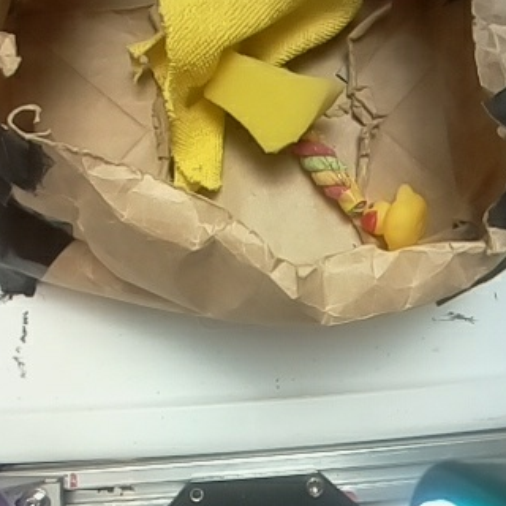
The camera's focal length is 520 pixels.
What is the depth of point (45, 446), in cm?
28.9
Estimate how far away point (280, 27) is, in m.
0.262
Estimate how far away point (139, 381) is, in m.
0.289
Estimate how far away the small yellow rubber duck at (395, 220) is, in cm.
25.5
